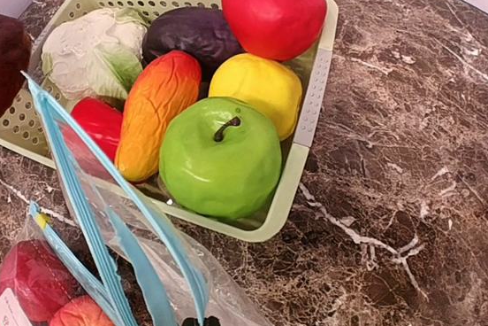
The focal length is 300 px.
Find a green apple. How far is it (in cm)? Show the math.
Position in the image: (221, 151)
Edges: (209, 216), (233, 98)
Span in the image = sqrt((233 - 209)^2 + (216 - 98)^2) = 120 px
True span ≈ 7.1 cm
Depth = focal length * true span / span in the image = 300 * 7.1 / 120 = 17.8 cm
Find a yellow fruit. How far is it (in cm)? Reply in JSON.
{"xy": [258, 81], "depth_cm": 20.5}
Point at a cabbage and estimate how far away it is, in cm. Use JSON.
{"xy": [91, 55], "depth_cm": 25.9}
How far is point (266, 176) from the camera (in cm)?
16.7
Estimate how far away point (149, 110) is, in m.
0.200
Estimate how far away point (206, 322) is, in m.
0.087
